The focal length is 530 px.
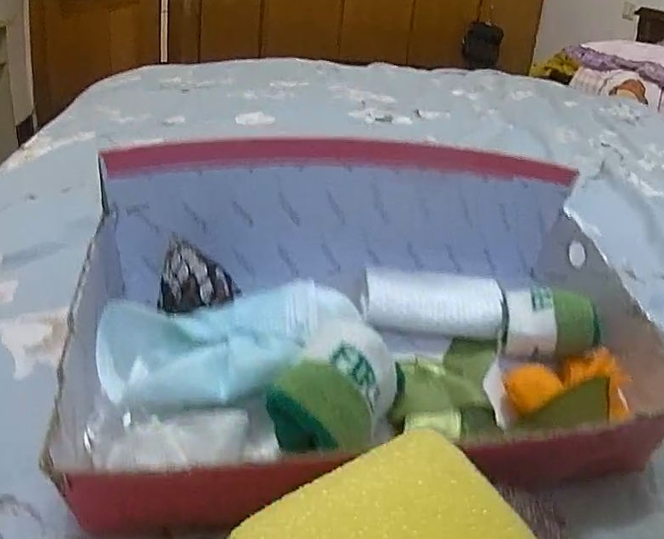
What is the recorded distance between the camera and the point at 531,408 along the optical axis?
226mm

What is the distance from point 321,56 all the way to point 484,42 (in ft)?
3.02

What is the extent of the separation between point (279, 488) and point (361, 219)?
7.08 inches

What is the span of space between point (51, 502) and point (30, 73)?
11.676ft

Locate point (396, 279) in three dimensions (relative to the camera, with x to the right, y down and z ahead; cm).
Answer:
(3.5, 0.5, 28.8)

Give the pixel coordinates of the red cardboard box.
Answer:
[260,492]

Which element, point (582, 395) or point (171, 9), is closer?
point (582, 395)

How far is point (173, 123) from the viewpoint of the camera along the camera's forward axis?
2.174 ft

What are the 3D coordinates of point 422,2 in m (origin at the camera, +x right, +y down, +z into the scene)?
(0.466, -1.575, 2.717)

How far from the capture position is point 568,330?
255 mm

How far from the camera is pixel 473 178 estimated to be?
30.0 cm

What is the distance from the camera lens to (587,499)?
20.5 centimetres

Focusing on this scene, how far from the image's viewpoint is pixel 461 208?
314 millimetres

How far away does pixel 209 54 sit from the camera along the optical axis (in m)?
2.87

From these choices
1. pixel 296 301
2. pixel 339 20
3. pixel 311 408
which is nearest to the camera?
pixel 311 408

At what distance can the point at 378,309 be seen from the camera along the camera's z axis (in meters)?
0.27

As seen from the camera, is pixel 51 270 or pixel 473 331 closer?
pixel 473 331

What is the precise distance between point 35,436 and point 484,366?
230mm
